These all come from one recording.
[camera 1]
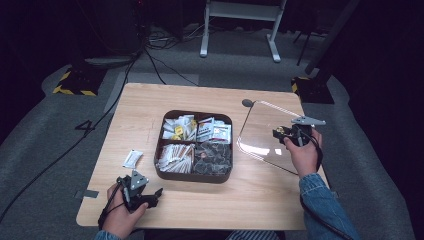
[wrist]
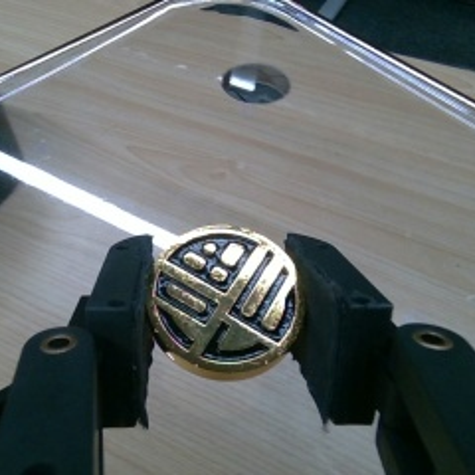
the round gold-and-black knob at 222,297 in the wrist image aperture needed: 30 mm
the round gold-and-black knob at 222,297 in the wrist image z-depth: 86 mm
